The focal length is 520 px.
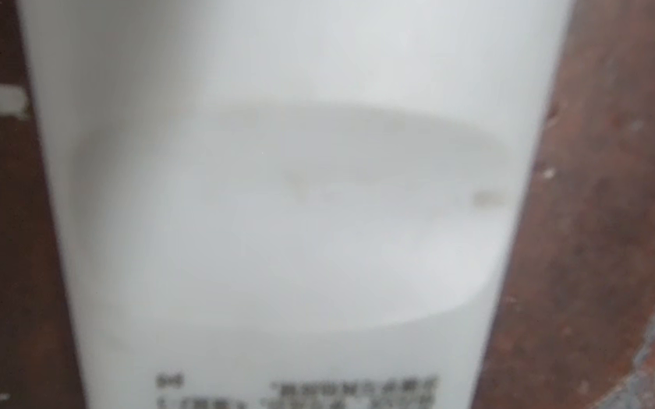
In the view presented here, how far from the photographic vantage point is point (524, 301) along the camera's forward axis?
0.265 feet

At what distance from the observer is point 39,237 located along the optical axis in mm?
66

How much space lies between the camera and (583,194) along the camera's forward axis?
2.96 inches

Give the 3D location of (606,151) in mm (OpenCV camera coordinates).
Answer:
(36, -6, 73)

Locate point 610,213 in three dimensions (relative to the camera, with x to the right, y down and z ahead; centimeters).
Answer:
(3.9, 0.1, 7.7)

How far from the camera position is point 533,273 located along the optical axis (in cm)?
7.9

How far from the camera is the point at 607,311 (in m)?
0.083

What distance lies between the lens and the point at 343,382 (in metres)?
0.060

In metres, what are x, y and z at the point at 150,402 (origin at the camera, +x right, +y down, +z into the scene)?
(-0.021, 0.021, 0.058)

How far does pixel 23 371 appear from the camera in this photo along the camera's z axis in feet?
0.241

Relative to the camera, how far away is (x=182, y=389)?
0.057 meters

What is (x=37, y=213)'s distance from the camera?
0.065 meters
